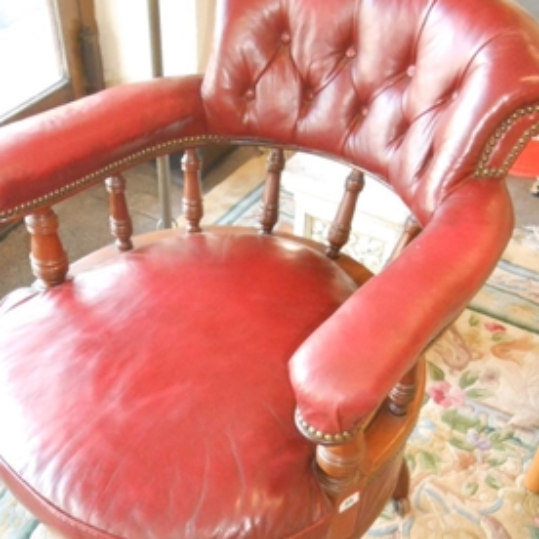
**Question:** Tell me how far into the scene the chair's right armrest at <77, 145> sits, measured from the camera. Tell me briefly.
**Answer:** 108 centimeters.

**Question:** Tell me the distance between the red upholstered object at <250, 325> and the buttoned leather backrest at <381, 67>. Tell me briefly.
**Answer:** Roughly 34 centimeters in a straight line.

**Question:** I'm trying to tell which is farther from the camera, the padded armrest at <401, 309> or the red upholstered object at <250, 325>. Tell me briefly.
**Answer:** Looks like the red upholstered object.

